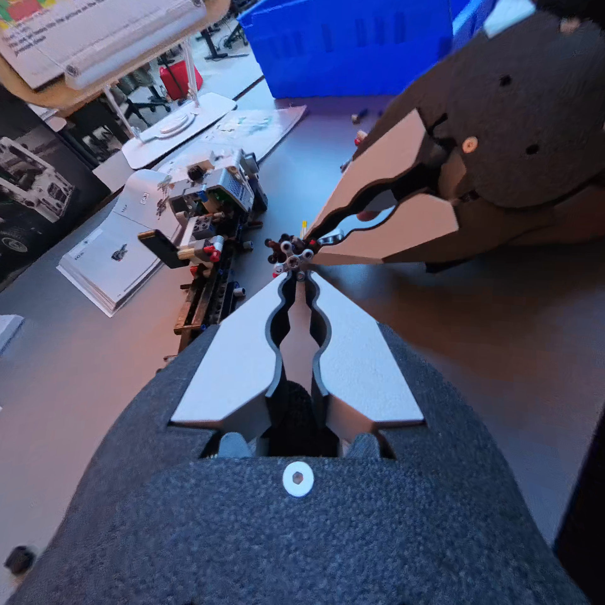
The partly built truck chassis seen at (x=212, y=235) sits 21.6 cm from the camera.
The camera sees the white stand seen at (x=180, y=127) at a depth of 47.4 cm.
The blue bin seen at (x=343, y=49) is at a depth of 31.6 cm.
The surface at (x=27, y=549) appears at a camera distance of 16.2 cm.
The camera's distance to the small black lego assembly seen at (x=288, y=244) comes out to 15.2 cm.
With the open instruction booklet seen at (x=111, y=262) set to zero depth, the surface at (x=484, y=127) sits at -20.0 cm.
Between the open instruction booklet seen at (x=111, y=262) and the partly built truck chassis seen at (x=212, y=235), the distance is 18.2 cm.
